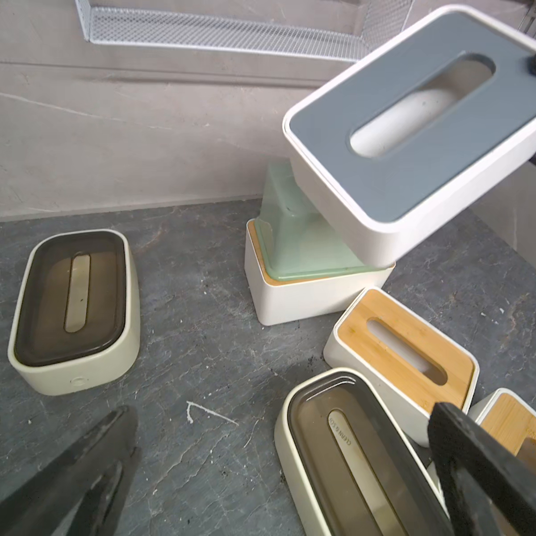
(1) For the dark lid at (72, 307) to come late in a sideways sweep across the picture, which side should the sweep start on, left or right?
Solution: right
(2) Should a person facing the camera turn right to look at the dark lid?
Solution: yes
